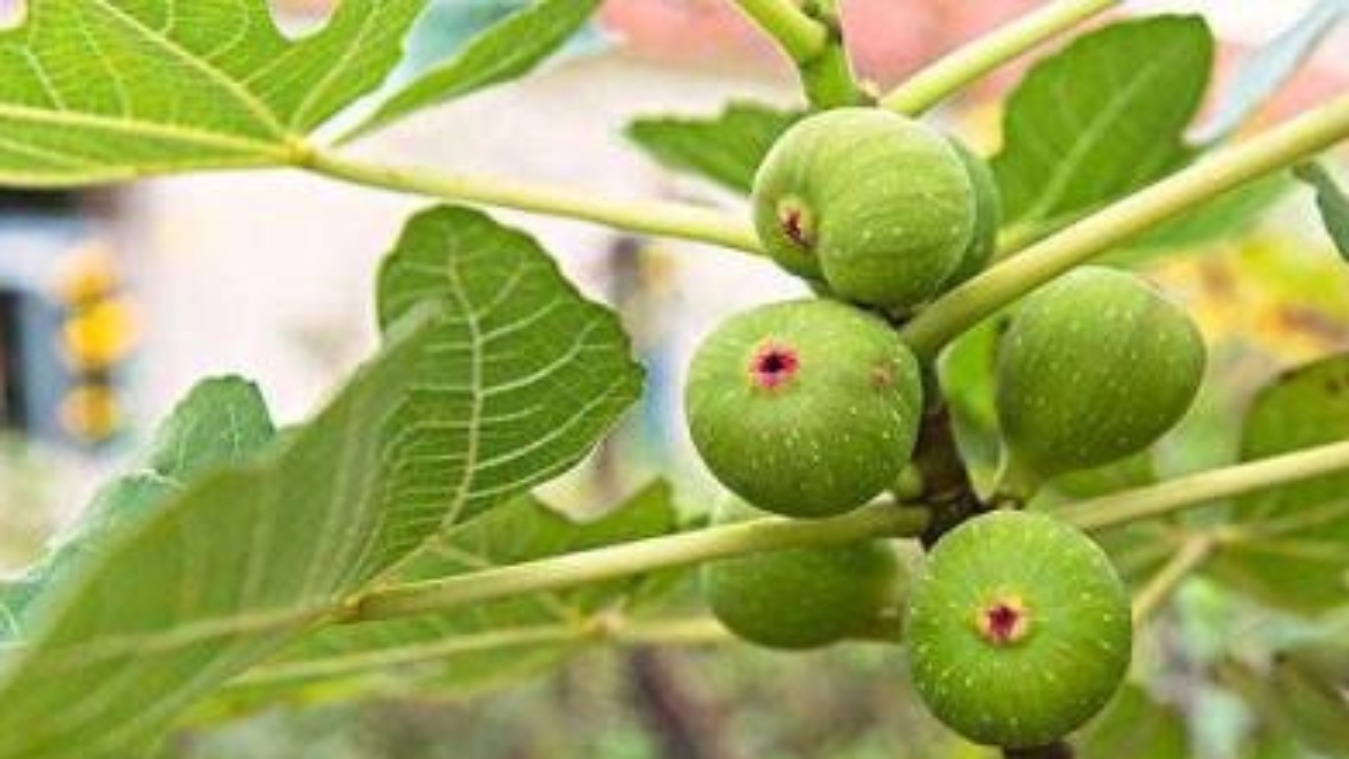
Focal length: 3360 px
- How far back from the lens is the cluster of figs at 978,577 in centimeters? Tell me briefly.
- 56.8 centimeters from the camera.
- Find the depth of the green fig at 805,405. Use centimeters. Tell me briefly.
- Its depth is about 54.9 centimeters.
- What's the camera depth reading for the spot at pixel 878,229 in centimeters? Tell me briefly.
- Roughly 56.3 centimeters from the viewpoint.
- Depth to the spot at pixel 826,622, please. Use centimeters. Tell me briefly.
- Depth: 62.7 centimeters.
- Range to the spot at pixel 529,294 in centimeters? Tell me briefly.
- Its depth is about 57.4 centimeters.
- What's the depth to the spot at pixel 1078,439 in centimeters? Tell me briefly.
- The camera is 60.2 centimeters from the spot at pixel 1078,439.
